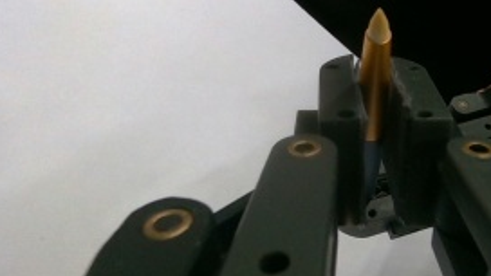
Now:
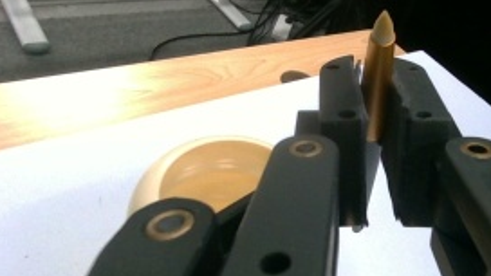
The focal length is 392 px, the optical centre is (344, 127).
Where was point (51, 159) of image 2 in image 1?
out of view
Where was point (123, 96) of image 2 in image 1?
out of view
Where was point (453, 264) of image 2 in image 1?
on the gripper
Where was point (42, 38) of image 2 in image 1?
out of view
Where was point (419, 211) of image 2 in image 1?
on the gripper
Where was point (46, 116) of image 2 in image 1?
out of view
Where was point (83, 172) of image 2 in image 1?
out of view
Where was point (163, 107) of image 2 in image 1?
out of view
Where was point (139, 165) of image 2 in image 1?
out of view
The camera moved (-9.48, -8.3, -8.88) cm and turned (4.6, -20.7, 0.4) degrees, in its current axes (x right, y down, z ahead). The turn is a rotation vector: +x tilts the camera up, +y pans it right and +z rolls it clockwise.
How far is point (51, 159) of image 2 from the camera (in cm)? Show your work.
Match in image 1: out of view, so can't triangulate
Estimated depth ≈ 28.5 cm
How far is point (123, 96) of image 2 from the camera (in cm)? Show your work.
Match in image 1: out of view, so can't triangulate
Estimated depth ≈ 38.1 cm
